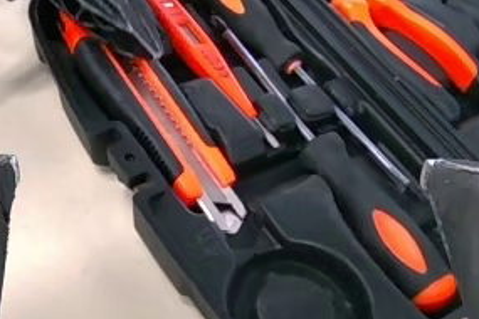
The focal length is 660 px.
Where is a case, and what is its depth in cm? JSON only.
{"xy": [289, 286], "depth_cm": 26.6}
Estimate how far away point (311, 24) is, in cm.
35.5
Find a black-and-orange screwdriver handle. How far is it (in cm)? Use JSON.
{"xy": [415, 266], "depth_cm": 27.1}
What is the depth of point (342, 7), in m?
0.366
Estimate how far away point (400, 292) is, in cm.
26.8
